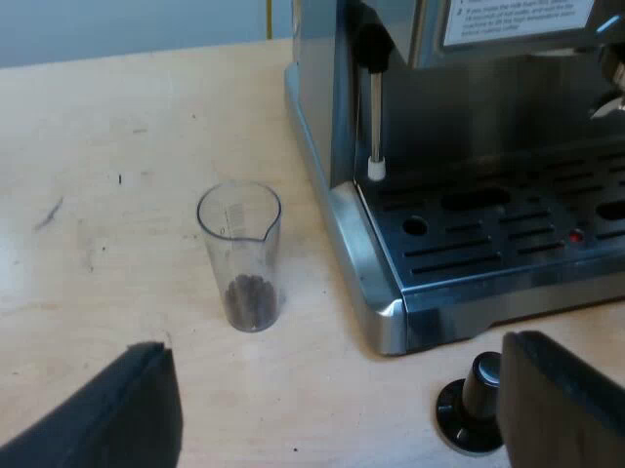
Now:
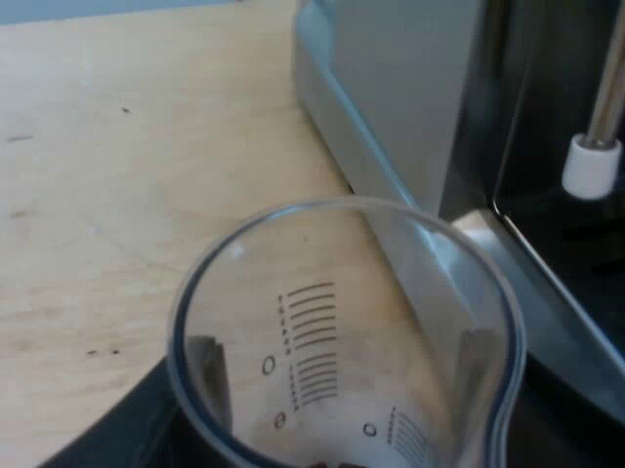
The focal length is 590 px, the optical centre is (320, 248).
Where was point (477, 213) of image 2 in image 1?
[346, 183]
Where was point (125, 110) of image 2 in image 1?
[193, 117]
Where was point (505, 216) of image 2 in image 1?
[357, 185]
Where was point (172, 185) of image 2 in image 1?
[219, 161]
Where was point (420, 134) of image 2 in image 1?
[325, 148]
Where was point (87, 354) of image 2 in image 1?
[183, 237]
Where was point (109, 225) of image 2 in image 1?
[189, 180]
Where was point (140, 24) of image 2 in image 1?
[200, 57]
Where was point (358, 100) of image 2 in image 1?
[308, 126]
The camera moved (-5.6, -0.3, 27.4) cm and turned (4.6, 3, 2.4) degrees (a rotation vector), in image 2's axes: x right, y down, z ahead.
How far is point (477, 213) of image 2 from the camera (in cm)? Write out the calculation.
Match in image 1: (346, 183)
Lens distortion: small
Corrected for the turn = (346, 183) rotated by (-4.6, -3, -2.4) degrees = (313, 230)
Shift in x = 313 - 477 = -164 px
Pixels from centre = 313 - 320 = -7 px
Depth = (focal length * move right - pixels from centre * move ahead) / shift = (590 * (-5.6) - (-7) * 27.4) / (-164) = (-3304 - (-191.8)) / (-164) = -3112.2 / (-164) = 19.0 cm
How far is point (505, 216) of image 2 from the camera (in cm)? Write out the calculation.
Match in image 1: (357, 185)
Lens distortion: small
Corrected for the turn = (357, 185) rotated by (-4.6, -3, -2.4) degrees = (324, 232)
Shift in x = 324 - 505 = -181 px
Pixels from centre = 324 - 320 = 4 px
Depth = (focal length * move right - pixels from centre * move ahead) / shift = (590 * (-5.6) - 4 * 27.4) / (-181) = (-3304 - 109.6) / (-181) = -3413.6 / (-181) = 18.9 cm
